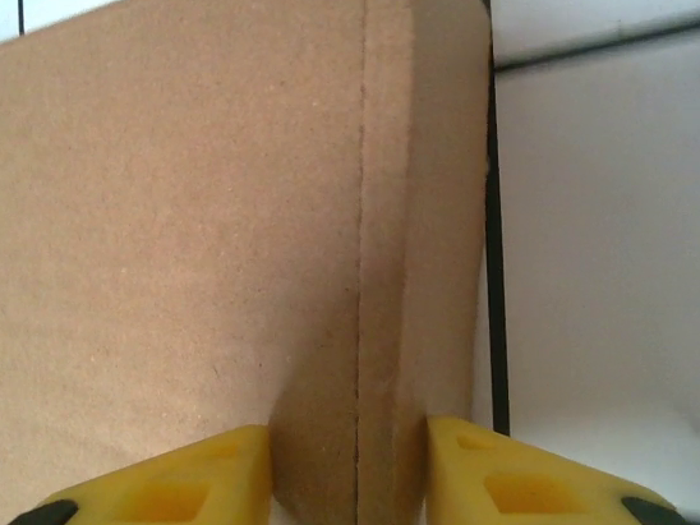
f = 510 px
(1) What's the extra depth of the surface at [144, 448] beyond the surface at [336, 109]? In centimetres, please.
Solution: roughly 2.5 centimetres
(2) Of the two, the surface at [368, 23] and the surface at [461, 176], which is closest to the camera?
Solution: the surface at [368, 23]
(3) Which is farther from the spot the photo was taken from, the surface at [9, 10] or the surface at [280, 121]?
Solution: the surface at [9, 10]
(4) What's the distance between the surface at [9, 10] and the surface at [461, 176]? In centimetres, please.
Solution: roughly 23.1 centimetres
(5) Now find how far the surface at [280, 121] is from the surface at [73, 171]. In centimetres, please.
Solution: roughly 6.2 centimetres
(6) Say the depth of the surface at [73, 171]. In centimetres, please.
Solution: roughly 11.9 centimetres
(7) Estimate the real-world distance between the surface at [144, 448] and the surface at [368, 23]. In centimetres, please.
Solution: roughly 9.7 centimetres
